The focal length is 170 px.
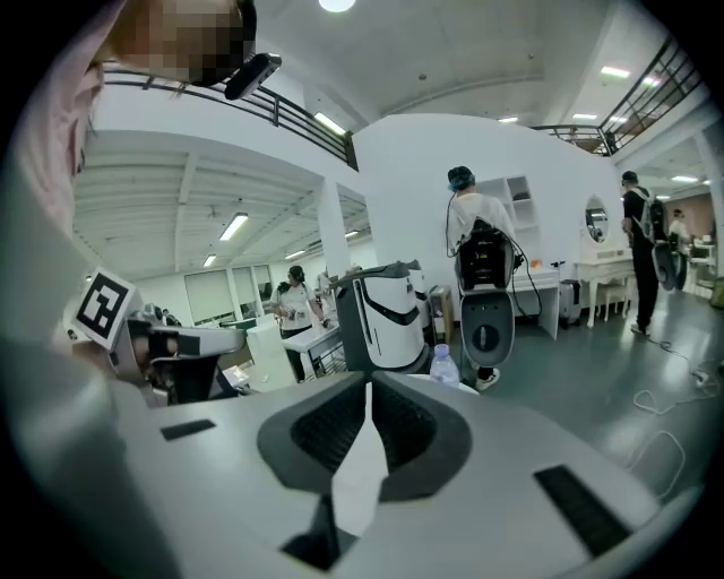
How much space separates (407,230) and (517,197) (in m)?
1.494

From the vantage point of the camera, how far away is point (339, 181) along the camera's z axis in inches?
83.63

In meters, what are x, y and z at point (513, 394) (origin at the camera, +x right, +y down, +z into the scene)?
(1.038, 0.776, 0.886)

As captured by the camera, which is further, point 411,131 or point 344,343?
point 411,131

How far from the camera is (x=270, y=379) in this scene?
220.4 cm

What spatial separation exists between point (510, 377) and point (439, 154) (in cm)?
271.1

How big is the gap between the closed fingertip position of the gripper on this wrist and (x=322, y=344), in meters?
1.691

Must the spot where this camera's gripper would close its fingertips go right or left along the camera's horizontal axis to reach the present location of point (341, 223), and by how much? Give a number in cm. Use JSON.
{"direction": "left", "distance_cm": 34.7}

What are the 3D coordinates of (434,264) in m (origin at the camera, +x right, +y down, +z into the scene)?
(0.897, -0.316, 2.234)

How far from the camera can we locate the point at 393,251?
2539mm

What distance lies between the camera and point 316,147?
181.1 cm

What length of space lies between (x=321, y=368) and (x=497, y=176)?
3125 millimetres

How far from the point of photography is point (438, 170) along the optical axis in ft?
6.420

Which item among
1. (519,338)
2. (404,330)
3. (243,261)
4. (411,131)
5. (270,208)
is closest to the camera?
(404,330)

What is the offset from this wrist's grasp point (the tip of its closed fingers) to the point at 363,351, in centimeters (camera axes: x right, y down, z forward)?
(-4.3, 49.4, 129.0)

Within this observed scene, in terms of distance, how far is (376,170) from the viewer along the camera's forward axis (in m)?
2.445

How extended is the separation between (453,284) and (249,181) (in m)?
3.066

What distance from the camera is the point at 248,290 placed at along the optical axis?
5.080 metres

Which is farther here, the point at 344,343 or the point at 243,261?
the point at 243,261

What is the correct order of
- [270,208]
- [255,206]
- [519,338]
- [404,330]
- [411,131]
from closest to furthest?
[404,330], [519,338], [411,131], [255,206], [270,208]

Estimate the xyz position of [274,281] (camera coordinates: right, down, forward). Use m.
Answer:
(-3.163, -0.202, 5.213)

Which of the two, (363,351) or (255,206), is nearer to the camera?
(363,351)

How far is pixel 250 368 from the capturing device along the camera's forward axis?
2.639m

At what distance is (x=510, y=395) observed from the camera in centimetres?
88.7

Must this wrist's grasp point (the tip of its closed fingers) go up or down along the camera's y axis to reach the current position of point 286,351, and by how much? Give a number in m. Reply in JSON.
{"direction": "down", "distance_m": 0.663}

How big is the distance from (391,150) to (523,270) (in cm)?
249.4

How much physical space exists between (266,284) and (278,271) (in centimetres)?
61.9
